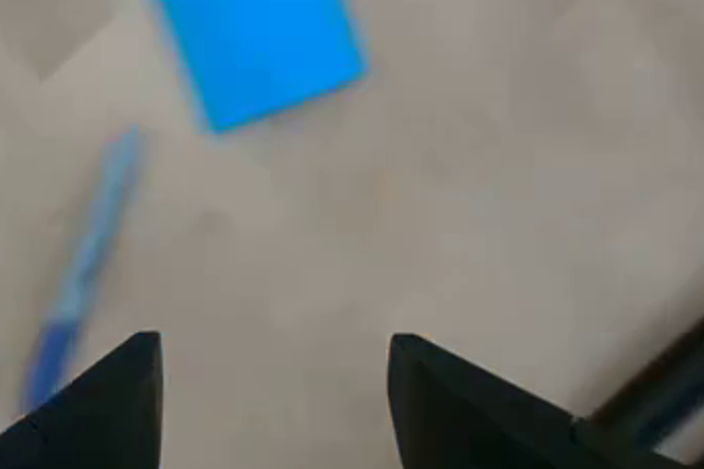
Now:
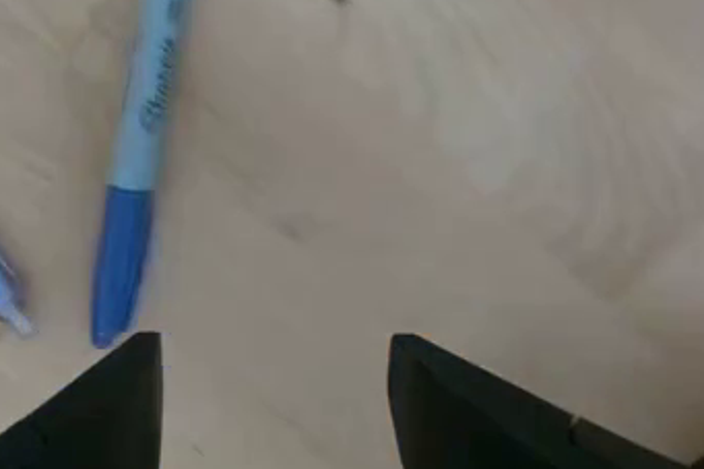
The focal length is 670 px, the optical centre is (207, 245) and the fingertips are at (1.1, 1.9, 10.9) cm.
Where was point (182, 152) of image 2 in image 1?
[106, 298]
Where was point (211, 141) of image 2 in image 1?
[128, 294]
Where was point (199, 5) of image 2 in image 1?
[127, 218]
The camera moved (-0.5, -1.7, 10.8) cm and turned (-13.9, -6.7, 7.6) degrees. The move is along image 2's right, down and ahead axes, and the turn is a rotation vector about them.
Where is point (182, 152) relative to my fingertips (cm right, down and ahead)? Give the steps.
Same point in image 1: (106, 298)
Lens distortion: small
Corrected for the turn = (106, 298) rotated by (13.9, 6.7, -7.6) degrees = (182, 143)
Parallax in y = 143 - 152 = -9 px, too small to triangulate
Depth ~ 19.1 cm
Right of the camera = (x - centre x) * depth / focal length = (182 - 207) * 19.1 / 670 = -0.7 cm
Down from the camera = (y - centre y) * depth / focal length = (152 - 245) * 19.1 / 670 = -2.7 cm
From the fingertips = (right, down, depth) - fingertips = (-0.7, -2.7, 19.1) - (1.1, 1.9, 10.9) = (-1.8, -4.6, 8.2) cm
Between the fingers? no
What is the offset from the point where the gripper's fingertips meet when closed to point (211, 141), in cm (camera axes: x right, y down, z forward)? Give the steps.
Same point in image 1: (128, 294)
Lens distortion: small, but the point shifts too little to triangulate reliably
Depth ~ 19.0 cm
Right of the camera = (x - centre x) * depth / focal length = (211 - 207) * 19.0 / 670 = 0.1 cm
Down from the camera = (y - centre y) * depth / focal length = (141 - 245) * 19.0 / 670 = -2.9 cm
From the fingertips = (right, down, depth) - fingertips = (0.1, -2.9, 19.0) - (1.1, 1.9, 10.9) = (-1.0, -4.8, 8.1) cm
Between the fingers? no
